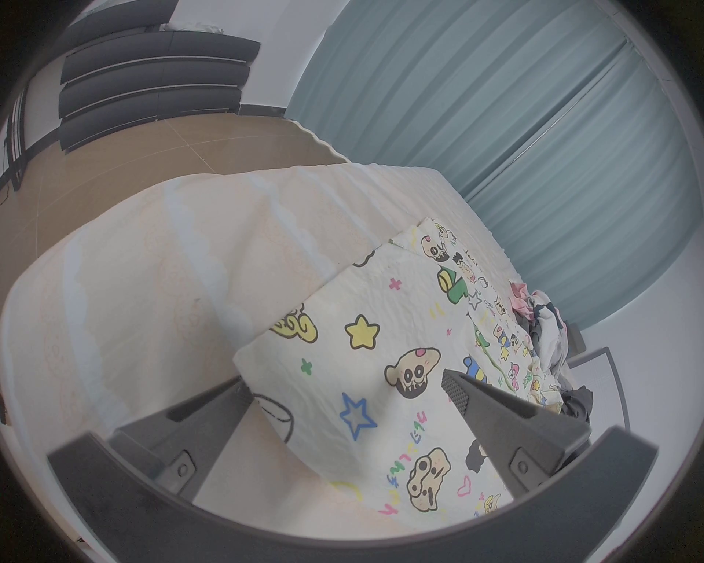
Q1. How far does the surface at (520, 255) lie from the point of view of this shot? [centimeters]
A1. 110.1 cm

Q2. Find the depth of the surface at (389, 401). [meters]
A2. 0.103 m

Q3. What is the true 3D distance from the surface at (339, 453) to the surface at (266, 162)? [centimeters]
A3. 119.9 cm

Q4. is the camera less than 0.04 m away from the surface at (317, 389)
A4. nope

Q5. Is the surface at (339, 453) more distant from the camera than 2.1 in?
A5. yep

